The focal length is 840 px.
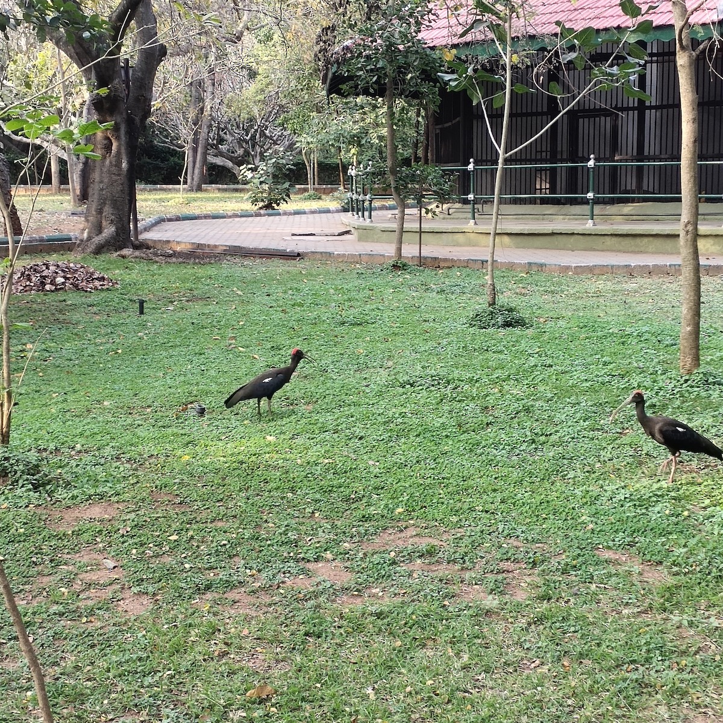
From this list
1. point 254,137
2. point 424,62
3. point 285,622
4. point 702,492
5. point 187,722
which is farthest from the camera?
point 254,137

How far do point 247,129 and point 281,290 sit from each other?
93.5 feet

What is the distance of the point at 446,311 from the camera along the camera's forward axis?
9.23 m

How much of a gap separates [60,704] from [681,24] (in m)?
5.38

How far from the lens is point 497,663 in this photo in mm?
3084

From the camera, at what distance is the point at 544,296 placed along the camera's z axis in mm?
10055

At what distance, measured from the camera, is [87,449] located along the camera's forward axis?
205 inches

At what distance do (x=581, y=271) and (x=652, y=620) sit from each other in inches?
357

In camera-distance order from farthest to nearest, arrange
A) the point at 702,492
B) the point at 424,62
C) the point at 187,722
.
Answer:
the point at 424,62 → the point at 702,492 → the point at 187,722

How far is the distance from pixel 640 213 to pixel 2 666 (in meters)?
14.7

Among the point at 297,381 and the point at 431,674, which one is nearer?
the point at 431,674

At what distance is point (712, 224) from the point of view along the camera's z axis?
14227mm

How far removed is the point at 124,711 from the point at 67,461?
238cm

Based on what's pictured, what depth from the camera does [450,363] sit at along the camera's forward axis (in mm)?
6941

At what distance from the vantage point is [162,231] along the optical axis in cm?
1928

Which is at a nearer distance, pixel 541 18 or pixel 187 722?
pixel 187 722

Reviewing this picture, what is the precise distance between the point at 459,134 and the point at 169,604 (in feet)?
51.4

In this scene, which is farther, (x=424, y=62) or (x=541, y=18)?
(x=541, y=18)

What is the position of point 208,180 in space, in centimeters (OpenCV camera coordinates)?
(-728, -863, 4028)

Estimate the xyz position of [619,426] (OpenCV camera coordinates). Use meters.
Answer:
(1.65, 0.42, 5.42)

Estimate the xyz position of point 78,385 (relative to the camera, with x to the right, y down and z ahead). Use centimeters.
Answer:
(-223, 19, 663)

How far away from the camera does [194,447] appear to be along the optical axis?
17.2 ft

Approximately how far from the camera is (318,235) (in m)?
18.1
